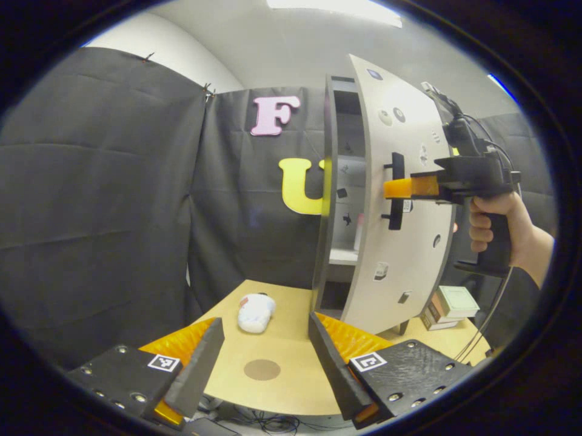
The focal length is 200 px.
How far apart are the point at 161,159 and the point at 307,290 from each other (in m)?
1.07

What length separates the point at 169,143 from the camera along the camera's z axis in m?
0.79

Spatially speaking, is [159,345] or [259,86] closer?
[159,345]

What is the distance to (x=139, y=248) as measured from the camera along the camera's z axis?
0.67 meters

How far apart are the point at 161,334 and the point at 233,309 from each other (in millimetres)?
578

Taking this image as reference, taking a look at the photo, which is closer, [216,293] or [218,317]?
[218,317]

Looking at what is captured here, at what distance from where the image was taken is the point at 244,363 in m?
0.40

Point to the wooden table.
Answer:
(291, 339)

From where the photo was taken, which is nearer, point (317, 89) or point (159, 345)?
point (159, 345)

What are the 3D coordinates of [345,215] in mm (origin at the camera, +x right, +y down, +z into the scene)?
(232, -13, 793)

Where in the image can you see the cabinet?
(343,181)

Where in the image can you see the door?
[399, 242]

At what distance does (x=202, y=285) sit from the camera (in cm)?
99.3

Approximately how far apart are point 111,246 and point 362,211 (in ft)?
3.53

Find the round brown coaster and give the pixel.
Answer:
(262, 369)

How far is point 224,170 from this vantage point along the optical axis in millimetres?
989

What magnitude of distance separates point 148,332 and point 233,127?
1430 millimetres

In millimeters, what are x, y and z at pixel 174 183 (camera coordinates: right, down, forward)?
(-601, -209, 867)

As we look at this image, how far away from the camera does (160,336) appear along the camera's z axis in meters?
0.71

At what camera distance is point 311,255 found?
3.169 feet

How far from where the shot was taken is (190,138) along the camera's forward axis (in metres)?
0.93
